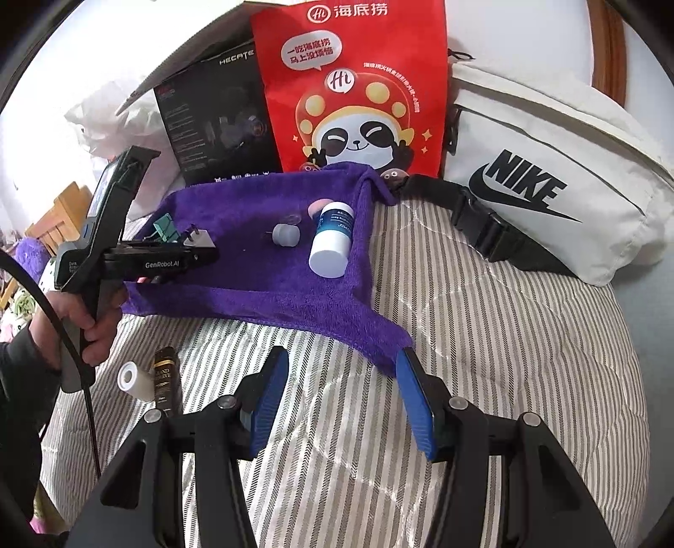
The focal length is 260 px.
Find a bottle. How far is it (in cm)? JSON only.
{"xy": [328, 257], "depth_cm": 21.6}
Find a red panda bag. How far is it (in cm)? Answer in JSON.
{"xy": [354, 79], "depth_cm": 23.3}
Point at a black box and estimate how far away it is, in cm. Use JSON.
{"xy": [211, 105], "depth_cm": 28.1}
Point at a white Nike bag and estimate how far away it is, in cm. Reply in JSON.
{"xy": [534, 153], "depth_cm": 18.5}
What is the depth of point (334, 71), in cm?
22.9
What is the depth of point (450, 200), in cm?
29.1
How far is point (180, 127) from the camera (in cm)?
30.7
